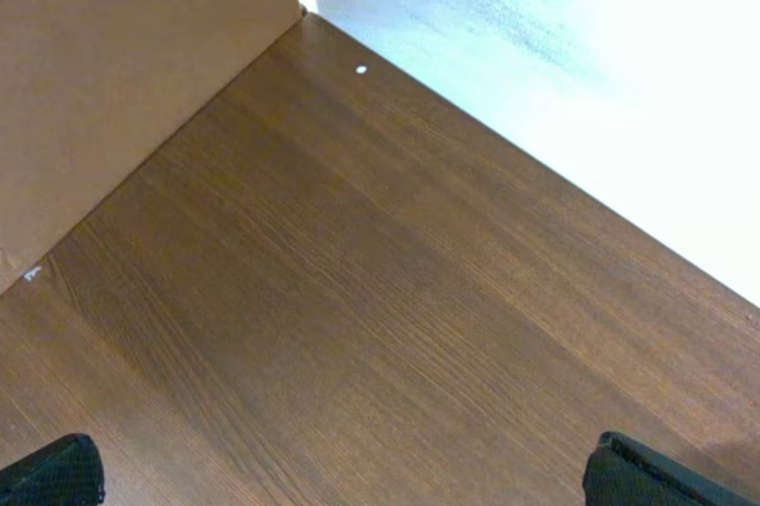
Estimate the straight-line distance from the gripper tips to the brown cardboard sheet at (22, 95).
17.1 in away.
